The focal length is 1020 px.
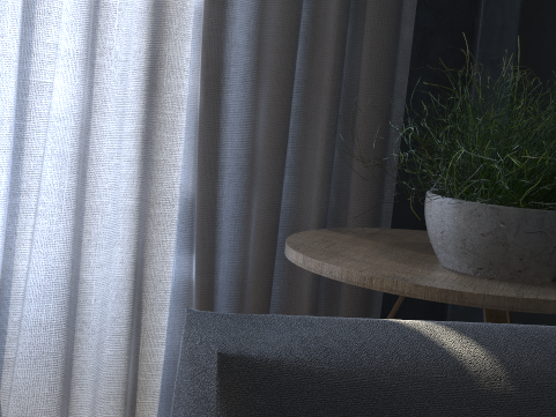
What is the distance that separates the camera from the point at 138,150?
2.13m

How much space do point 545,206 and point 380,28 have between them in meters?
0.82

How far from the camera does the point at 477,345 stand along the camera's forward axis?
1.13 meters

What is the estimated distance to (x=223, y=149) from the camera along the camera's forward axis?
2130mm

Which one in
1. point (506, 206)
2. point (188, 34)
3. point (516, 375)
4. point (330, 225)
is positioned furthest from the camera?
point (330, 225)

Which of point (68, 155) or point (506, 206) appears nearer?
point (506, 206)

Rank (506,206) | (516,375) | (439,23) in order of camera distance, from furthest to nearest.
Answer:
(439,23) > (506,206) > (516,375)

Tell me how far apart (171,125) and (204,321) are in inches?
39.8

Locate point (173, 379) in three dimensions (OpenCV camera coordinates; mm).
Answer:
(-223, 366, 2221)

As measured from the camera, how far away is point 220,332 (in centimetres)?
109

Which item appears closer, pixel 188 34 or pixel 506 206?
pixel 506 206

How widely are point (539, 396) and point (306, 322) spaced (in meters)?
0.26

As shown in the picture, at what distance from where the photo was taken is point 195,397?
1061mm

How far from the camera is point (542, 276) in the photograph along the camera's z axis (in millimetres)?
1460

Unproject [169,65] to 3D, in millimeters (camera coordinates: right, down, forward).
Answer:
(-220, -291, 2072)

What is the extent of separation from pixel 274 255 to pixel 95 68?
54 cm

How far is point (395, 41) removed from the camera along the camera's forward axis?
2210 millimetres

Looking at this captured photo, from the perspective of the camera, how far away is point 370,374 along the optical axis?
105 cm

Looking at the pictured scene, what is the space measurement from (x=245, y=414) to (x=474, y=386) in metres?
0.25

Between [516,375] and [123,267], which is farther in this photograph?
[123,267]

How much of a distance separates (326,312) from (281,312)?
0.38ft

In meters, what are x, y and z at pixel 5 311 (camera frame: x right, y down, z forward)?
(-0.54, 0.20, 2.05)

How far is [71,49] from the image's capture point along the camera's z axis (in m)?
2.06
